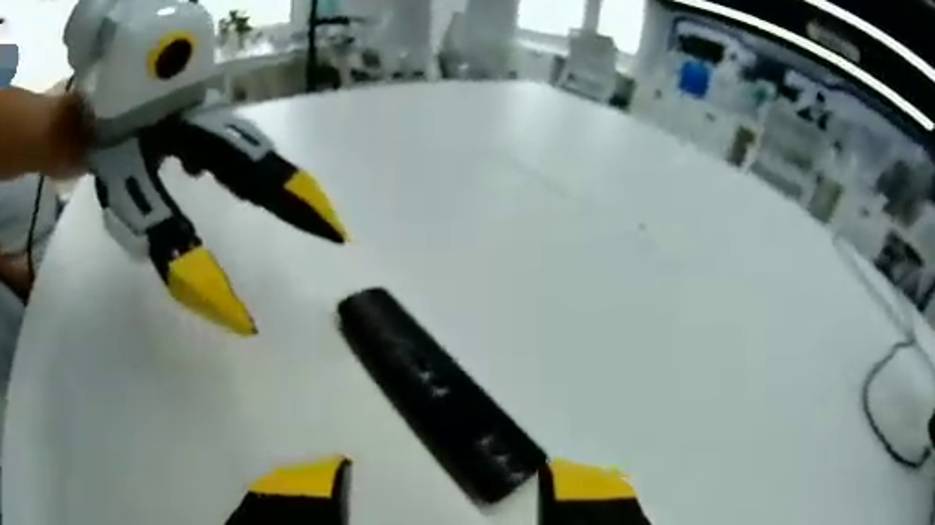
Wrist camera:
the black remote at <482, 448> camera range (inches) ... 6.5
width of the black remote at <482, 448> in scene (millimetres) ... 38
